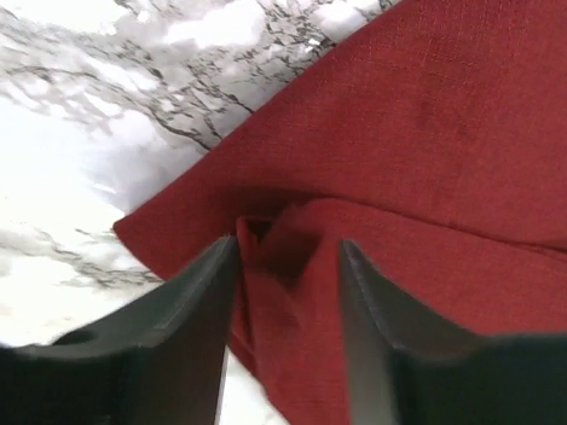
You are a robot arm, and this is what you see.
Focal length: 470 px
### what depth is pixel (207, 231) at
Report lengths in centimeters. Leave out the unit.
20.2

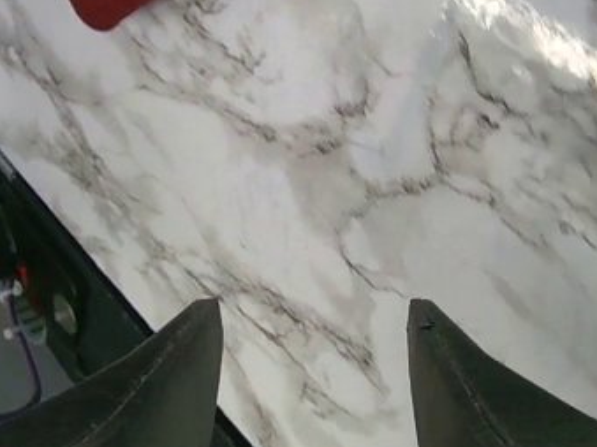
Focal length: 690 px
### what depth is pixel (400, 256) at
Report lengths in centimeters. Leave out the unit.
24.0

